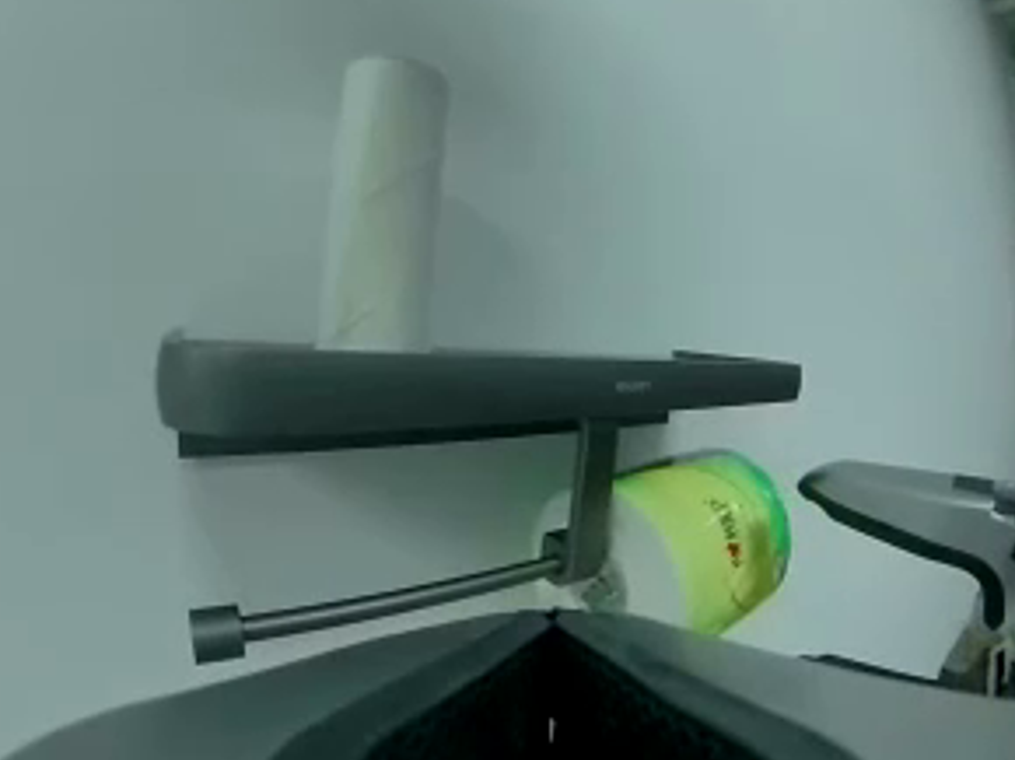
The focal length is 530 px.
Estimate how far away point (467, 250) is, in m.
0.249
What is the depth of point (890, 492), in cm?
18.3
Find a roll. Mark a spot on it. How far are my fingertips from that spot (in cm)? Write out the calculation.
Where the fingertips would meet: at (596, 583), depth: about 11.0 cm
Roll: at (386, 194), depth: about 16.4 cm
Ahead = object depth - fingertip depth = 16.4 - 11.0 = 5.4 cm
Right of the fingertips: about -6.5 cm
Down from the fingertips: about -10.1 cm
Distance = sqrt(ahead^2 + right^2 + down^2) = sqrt(5.4^2 + (-6.5)^2 + (-10.1)^2) = 13.2 cm
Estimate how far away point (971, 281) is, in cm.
96.1
